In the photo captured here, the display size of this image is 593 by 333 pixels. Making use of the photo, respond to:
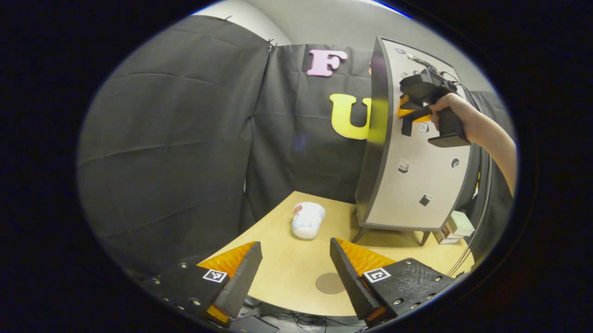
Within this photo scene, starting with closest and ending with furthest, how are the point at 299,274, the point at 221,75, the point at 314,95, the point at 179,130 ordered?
the point at 299,274
the point at 179,130
the point at 221,75
the point at 314,95

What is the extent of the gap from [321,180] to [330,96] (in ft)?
1.952

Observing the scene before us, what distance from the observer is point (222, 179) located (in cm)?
76.6

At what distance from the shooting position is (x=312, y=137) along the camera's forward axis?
2.810ft

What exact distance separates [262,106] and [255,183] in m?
0.604

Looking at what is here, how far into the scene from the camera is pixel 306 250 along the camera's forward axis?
0.433 meters

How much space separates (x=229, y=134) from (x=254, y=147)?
213 mm

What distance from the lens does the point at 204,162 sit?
0.657 metres

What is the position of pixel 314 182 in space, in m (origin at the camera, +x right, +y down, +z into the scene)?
(0.116, 0.096, 0.907)

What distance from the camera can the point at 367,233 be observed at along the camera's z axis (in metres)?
0.534

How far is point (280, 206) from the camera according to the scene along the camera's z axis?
74.2 cm

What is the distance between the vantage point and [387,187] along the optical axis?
1.212 ft

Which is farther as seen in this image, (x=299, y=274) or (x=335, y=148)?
(x=335, y=148)

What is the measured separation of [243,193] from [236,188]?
0.380ft

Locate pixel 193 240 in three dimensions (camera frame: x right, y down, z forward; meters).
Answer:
(-0.602, 0.475, 0.620)

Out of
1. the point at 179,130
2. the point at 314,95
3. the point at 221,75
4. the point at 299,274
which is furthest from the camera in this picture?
the point at 314,95

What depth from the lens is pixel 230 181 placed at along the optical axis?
813 mm

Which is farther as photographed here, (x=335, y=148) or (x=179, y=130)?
(x=335, y=148)

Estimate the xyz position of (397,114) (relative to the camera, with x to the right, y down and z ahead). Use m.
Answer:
(0.281, -0.173, 0.308)

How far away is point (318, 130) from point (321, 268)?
78.0 cm

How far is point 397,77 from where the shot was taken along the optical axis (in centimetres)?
27.1

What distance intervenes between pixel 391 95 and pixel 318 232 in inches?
23.94

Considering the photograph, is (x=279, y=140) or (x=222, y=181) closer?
(x=222, y=181)
